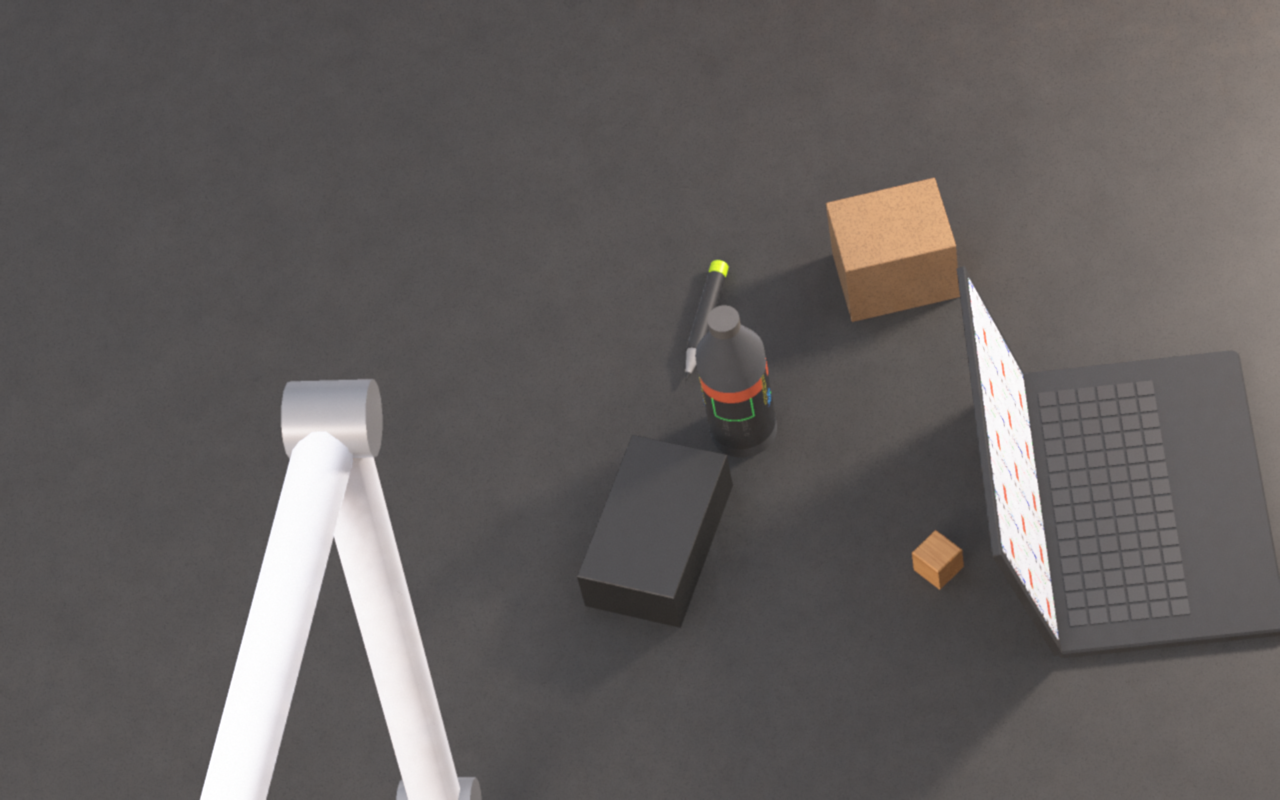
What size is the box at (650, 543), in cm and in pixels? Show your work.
Physical size ≈ 17.5 cm
Edge pixels: (624, 614), (686, 446)
Size in the image = √((686 - 624)² + (614 - 446)²) = 179 px
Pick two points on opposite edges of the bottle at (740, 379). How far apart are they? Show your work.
Physical size ≈ 6.5 cm
Edge pixels: (701, 387), (768, 375)
Size in the image = √((768 - 701)² + (387 - 375)²) = 68 px
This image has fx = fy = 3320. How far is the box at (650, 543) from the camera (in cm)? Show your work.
Distance from the camera = focal length · physical size / size in the image = 3320 · 17.5 / 179 = 324.6 cm
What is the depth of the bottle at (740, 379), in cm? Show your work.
Distance from the camera = focal length · physical size / size in the image = 3320 · 6.5 / 68 = 317.4 cm
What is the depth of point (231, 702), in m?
2.46
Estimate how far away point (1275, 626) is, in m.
3.06
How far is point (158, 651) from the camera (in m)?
3.21
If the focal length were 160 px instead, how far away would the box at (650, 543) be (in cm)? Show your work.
Distance from the camera = focal length · physical size / size in the image = 160 · 17.5 / 179 = 15.6 cm
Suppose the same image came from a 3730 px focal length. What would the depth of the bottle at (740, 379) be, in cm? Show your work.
Distance from the camera = focal length · physical size / size in the image = 3730 · 6.5 / 68 = 356.5 cm
